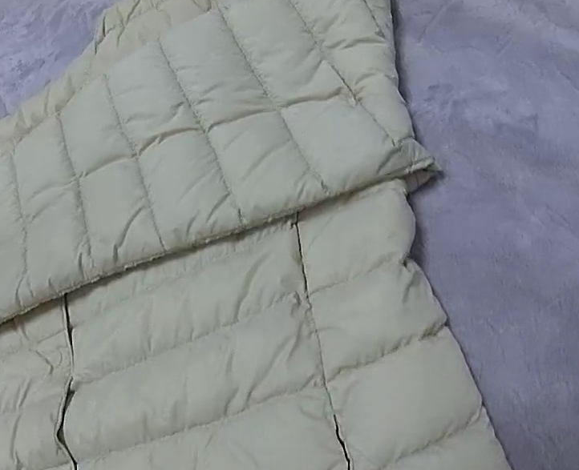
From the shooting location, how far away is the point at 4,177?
304 millimetres

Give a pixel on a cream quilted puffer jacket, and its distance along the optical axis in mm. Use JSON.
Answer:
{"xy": [218, 377], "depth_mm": 207}

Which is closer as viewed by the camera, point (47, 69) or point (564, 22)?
point (564, 22)

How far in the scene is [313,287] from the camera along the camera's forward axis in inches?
8.34

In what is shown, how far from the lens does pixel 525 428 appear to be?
171 mm

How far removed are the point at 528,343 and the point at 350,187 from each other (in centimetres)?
10.4

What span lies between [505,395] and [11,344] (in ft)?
0.92

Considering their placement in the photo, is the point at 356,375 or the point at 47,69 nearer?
the point at 356,375

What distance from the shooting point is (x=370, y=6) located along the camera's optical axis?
0.26m

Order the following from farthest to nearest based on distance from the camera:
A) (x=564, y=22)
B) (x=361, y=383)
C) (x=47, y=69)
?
(x=47, y=69) → (x=564, y=22) → (x=361, y=383)

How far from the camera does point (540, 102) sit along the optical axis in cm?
22.4

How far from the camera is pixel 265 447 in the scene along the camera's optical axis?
185 millimetres

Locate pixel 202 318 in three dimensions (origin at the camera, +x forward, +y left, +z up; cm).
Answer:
(22.5, 4.1, -3.9)

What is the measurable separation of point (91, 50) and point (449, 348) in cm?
33.8

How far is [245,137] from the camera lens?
0.26 meters

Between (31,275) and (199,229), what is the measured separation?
4.25 inches

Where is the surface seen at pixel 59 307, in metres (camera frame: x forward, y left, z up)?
(0.270, 0.137, -0.039)

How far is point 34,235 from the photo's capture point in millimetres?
270
